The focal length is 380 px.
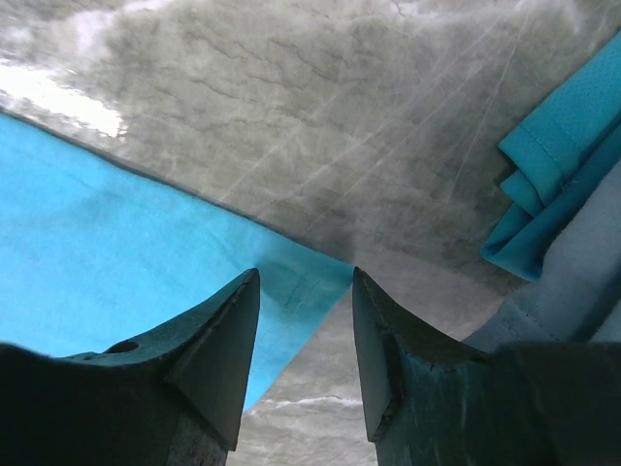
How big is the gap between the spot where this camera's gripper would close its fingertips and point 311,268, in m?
0.008

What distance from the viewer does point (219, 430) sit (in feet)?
0.299

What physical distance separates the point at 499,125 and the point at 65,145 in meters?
0.147

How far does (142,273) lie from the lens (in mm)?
149

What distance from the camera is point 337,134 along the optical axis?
0.130 metres

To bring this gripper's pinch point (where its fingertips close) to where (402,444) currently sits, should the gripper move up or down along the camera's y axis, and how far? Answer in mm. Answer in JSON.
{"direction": "down", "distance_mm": 21}

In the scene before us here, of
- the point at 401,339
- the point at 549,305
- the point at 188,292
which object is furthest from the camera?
the point at 188,292

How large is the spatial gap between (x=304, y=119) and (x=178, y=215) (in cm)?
5.7

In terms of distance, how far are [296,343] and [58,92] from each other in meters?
0.131

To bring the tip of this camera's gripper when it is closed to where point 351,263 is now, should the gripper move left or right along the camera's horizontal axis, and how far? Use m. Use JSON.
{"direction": "right", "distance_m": 0.019}

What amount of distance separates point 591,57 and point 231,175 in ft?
0.417

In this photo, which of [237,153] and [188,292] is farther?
[188,292]

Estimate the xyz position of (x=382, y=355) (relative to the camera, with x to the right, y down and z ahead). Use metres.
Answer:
(0.013, 0.025, 0.076)

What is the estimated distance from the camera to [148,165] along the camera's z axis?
12.9 cm

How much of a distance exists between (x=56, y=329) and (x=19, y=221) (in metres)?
0.051

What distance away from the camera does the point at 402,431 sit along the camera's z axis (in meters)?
0.063

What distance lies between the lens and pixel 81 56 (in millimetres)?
111

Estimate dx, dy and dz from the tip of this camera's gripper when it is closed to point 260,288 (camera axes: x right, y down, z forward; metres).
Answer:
(-0.017, 0.004, 0.002)

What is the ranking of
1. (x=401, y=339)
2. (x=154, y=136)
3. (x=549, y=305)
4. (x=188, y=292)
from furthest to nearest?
(x=188, y=292) > (x=154, y=136) > (x=549, y=305) > (x=401, y=339)

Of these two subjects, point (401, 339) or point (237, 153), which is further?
point (237, 153)

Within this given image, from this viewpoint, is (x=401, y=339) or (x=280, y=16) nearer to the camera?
(x=401, y=339)

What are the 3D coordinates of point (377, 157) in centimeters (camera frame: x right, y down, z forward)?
(2.1, -2.6, 13.6)

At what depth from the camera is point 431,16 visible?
11.5 centimetres

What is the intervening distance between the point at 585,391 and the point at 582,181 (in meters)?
0.119

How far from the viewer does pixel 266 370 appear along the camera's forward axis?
0.599 feet

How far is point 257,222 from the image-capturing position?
0.144 meters

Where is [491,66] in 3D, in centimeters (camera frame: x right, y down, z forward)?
(5.7, -5.4, 12.4)
